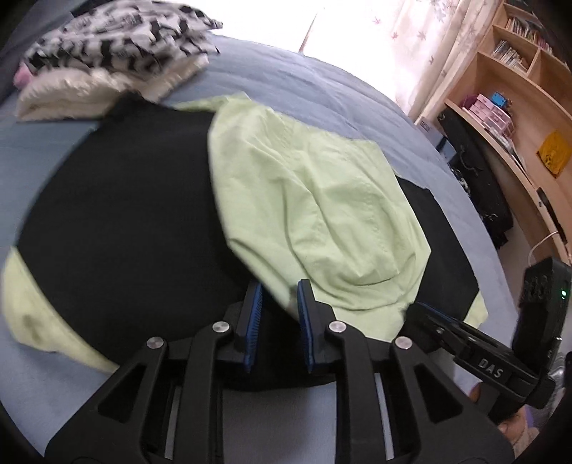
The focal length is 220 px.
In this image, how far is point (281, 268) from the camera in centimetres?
12.3

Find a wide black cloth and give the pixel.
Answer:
(125, 221)

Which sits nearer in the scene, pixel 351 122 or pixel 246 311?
pixel 246 311

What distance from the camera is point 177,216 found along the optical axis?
0.145 metres

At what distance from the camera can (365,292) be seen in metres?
0.147

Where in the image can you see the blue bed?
(304, 79)

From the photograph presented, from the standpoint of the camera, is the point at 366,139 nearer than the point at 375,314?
No

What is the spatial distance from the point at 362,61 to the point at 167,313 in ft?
4.957

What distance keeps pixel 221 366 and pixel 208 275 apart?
74mm

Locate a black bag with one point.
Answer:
(483,186)

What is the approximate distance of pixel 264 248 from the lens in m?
0.125

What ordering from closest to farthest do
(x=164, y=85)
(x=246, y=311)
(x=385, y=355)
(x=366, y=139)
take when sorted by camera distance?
(x=385, y=355) → (x=246, y=311) → (x=164, y=85) → (x=366, y=139)

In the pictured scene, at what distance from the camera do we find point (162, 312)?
106mm

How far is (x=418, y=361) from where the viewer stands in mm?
51

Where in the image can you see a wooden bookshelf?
(518, 107)

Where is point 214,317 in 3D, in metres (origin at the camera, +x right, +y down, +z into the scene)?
(-0.038, 0.051, 0.114)

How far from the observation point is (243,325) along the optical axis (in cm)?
7.6

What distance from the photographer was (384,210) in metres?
0.192

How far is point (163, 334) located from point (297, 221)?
0.367 feet

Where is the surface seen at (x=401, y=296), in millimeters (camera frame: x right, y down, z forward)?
(100, 58, 159)

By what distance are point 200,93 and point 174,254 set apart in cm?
31.8

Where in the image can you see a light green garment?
(322, 200)
